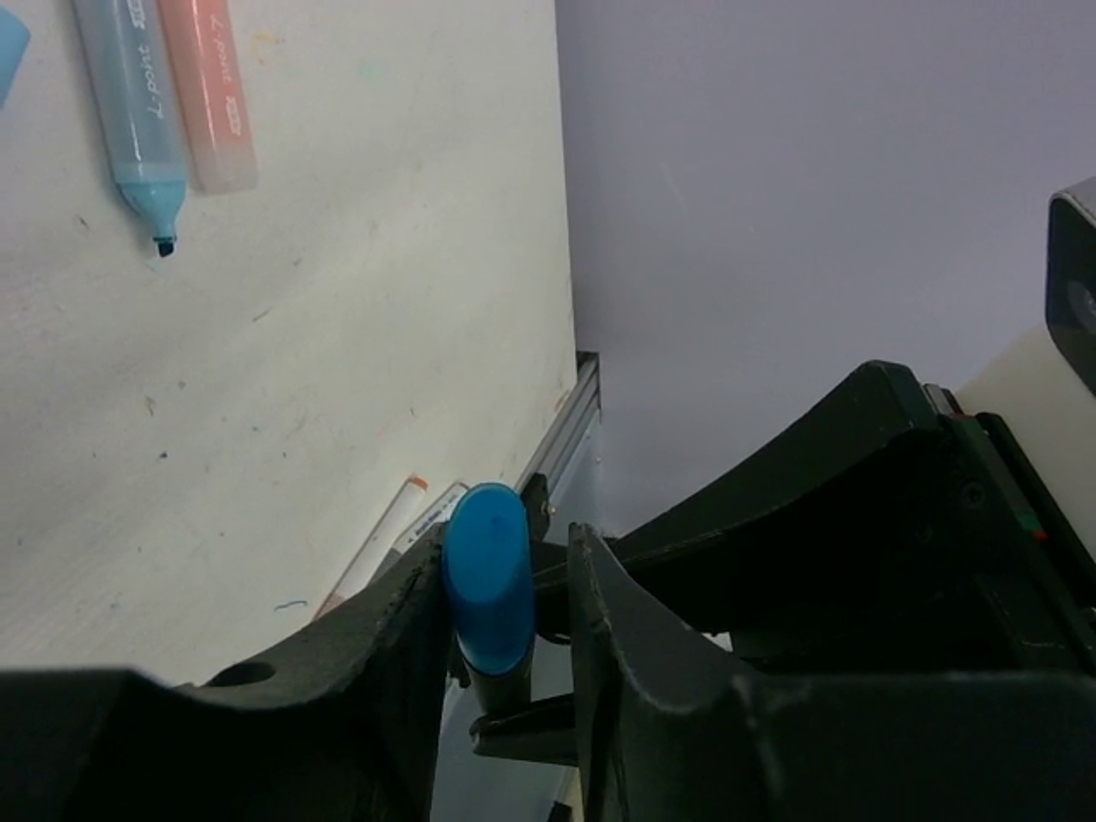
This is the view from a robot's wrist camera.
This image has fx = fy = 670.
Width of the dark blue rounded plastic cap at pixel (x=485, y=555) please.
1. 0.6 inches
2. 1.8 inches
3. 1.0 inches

1.

